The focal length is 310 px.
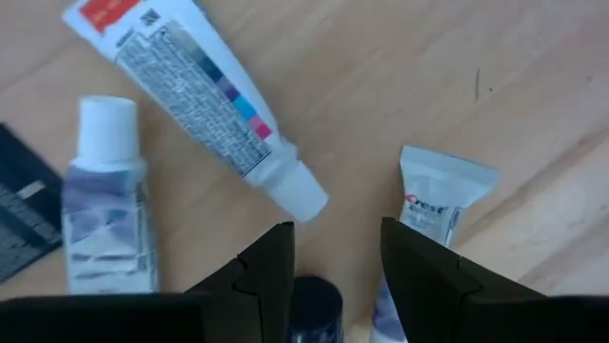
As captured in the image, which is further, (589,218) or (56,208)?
(589,218)

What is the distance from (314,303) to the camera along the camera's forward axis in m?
0.128

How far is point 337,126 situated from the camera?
0.399 ft

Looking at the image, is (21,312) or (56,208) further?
(56,208)

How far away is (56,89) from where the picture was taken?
10.3cm

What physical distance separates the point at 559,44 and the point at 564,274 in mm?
120

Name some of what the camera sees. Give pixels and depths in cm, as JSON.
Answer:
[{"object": "printed label", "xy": [195, 90], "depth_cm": 9.7}, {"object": "Crest tube", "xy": [433, 204], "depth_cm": 12.8}, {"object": "dark cap", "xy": [316, 307], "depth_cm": 12.7}, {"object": "white cap", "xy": [108, 131], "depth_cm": 9.3}]

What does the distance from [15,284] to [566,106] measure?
9.49 inches

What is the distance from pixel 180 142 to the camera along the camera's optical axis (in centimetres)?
11.4

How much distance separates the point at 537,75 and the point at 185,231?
0.525ft

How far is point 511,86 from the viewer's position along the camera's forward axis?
12.8 centimetres

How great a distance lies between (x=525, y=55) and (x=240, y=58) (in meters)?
0.115

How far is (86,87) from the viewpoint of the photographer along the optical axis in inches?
4.10

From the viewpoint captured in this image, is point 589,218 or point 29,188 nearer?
point 29,188

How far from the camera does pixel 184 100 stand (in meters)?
0.098

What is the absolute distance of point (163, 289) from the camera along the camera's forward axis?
13.1cm

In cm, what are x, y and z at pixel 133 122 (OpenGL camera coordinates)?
(-5.6, 1.7, -9.9)

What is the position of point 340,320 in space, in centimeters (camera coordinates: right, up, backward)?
(1.4, -6.2, -13.1)
